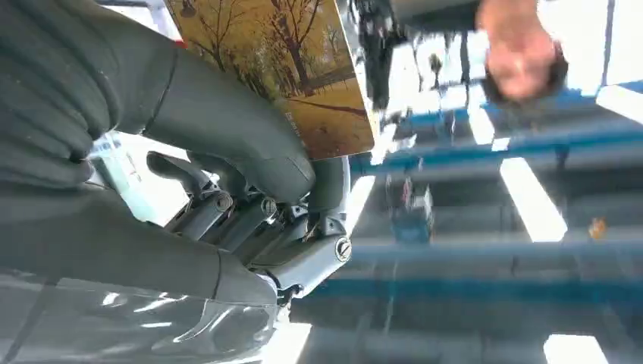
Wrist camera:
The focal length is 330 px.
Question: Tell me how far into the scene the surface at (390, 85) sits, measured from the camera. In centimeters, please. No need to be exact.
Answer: around 204cm

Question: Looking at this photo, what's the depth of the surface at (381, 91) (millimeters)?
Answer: around 2046mm

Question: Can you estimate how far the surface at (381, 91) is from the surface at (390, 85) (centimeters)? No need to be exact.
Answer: around 7cm

